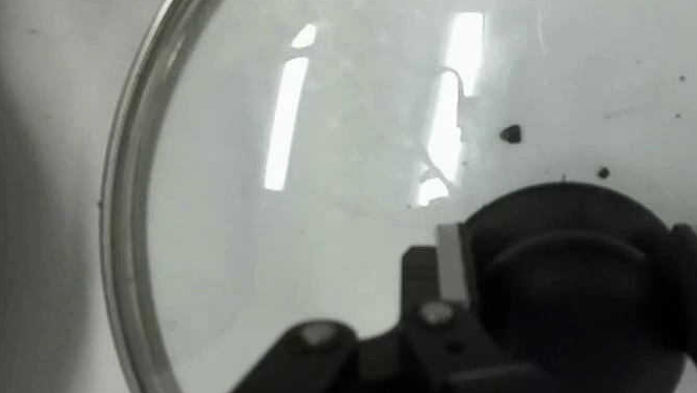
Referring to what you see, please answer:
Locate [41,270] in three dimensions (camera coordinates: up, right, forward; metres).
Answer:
(-0.022, -0.093, 0.246)

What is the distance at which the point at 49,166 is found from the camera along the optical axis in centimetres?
23.8

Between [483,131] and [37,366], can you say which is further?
[37,366]

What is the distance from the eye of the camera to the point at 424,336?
0.121m

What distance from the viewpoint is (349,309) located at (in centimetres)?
22.3

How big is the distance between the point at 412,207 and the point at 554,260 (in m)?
0.068

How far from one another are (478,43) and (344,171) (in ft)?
0.166

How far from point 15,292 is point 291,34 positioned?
120 millimetres

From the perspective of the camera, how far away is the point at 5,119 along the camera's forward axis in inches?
9.38

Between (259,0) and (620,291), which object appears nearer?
(620,291)

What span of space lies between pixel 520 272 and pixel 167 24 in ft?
0.397

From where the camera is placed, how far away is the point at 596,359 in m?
0.148

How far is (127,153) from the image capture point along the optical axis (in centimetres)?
22.2

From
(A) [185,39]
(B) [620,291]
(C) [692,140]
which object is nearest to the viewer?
(B) [620,291]

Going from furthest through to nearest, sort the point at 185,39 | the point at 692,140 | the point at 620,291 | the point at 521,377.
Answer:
the point at 185,39 → the point at 692,140 → the point at 620,291 → the point at 521,377

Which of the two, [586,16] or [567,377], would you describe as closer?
[567,377]

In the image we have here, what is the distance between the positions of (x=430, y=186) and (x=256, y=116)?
0.171 feet

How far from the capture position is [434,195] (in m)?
0.210

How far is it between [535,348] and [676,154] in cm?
7.9

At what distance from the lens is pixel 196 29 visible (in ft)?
0.705

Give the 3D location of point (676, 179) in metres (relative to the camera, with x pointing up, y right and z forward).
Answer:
(0.005, 0.087, 0.197)

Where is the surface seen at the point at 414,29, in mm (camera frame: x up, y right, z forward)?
(44, 18, 204)

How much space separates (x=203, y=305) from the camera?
0.232 metres
